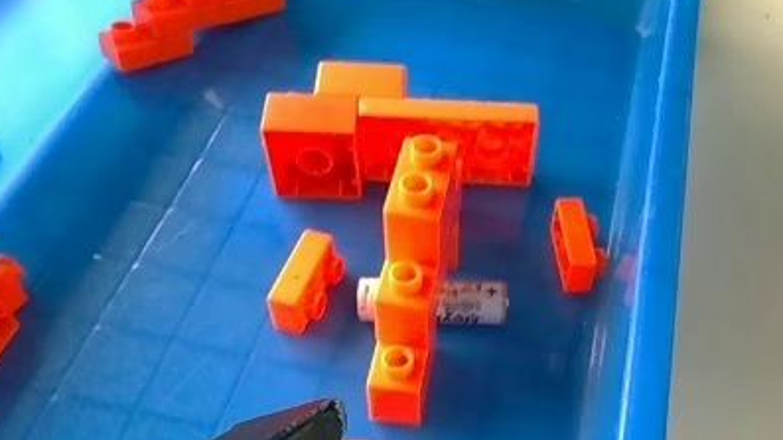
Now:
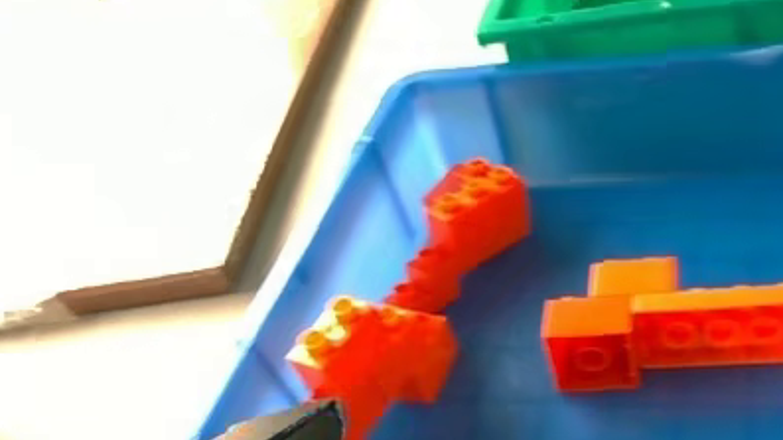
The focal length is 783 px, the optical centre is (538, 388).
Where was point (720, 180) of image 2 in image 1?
[488, 2]
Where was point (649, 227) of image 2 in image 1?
[407, 30]
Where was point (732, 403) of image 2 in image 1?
hidden
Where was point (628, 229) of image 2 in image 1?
[385, 27]
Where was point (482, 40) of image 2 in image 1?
out of view
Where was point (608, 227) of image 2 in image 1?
[366, 21]
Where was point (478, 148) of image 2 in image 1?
out of view
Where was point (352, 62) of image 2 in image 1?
out of view
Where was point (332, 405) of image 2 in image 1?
on the gripper
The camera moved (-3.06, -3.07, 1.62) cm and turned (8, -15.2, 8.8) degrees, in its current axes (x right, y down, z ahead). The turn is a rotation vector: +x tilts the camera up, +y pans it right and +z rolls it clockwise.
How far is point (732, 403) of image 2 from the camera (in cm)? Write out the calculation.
In image 1: hidden, so can't triangulate
Depth by eye ≈ 25.4 cm
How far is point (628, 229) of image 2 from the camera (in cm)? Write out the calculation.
In image 1: (385, 27)
Lens distortion: small
Corrected for the turn = (385, 27) rotated by (-8, 15.2, -8.8) degrees = (555, 169)
Disparity in x = 555 - 628 = -73 px
Pixels from centre = 555 - 538 = 17 px
Depth = (focal length · move right - pixels from centre · move ahead) / disparity = (783 · (-3.06) - 17 · 1.62) / (-73) = (-2395.98 - 27.54) / (-73) = -2423.52 / (-73) = 33.2 cm
